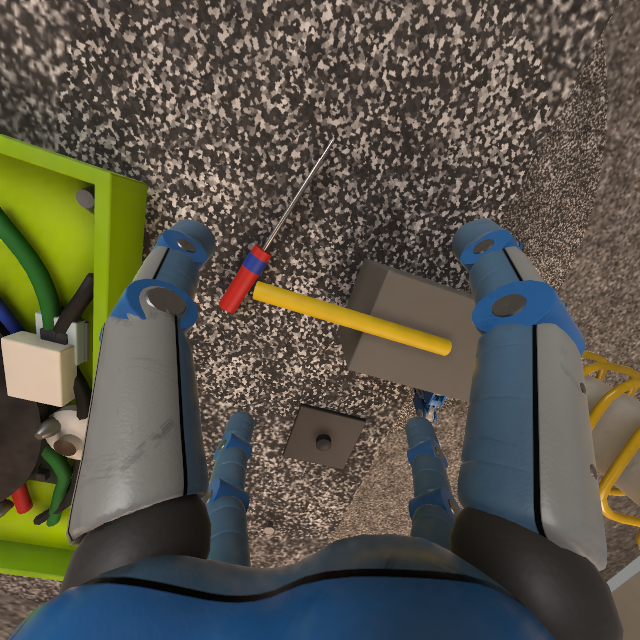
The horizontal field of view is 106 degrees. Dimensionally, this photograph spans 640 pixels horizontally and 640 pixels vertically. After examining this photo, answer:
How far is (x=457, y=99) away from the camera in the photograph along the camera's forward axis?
24.1 centimetres

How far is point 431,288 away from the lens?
0.669 feet

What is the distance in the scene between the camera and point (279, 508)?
441mm

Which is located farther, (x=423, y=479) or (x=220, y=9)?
(x=220, y=9)

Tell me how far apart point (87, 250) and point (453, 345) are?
1.293 ft

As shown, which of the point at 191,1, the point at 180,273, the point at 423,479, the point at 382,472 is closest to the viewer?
the point at 180,273

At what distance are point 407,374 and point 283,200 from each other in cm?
22.8

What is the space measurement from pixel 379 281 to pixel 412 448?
13.0 cm

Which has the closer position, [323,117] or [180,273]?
[180,273]

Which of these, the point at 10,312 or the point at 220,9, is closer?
the point at 220,9

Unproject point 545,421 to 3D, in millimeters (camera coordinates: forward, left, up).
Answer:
(40, -38, -17)

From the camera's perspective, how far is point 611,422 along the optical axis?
0.481 metres

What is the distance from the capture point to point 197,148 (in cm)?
24.8

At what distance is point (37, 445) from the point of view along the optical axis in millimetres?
324

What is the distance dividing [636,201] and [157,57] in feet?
5.260

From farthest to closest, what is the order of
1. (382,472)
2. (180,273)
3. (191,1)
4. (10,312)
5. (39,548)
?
1. (382,472)
2. (39,548)
3. (10,312)
4. (191,1)
5. (180,273)

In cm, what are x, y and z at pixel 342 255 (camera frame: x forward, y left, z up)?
(29.0, -2.7, 7.8)

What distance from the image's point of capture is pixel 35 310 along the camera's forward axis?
0.930 feet

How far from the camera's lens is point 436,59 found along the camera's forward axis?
0.230 meters

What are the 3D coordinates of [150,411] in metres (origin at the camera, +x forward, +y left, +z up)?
(0.044, 0.031, -0.017)

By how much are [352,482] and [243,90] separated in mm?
561

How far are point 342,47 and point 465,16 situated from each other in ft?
0.377

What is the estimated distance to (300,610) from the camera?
2.3cm
